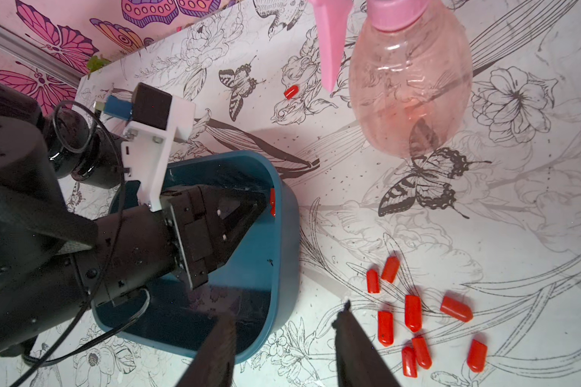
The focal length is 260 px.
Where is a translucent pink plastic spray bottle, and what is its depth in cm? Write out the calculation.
Position in the image: (412, 58)
Opposite edges: (321, 67), (446, 8)
Apparent size = √((446 − 321)² + (67 − 8)²) = 138 px
Actual size ≈ 7.8 cm
Distance from the camera = focal length × actual size / apparent size = 260 × 7.8 / 138 = 14.7 cm
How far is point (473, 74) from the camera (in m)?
0.226
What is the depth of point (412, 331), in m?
0.192
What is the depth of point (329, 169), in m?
0.266
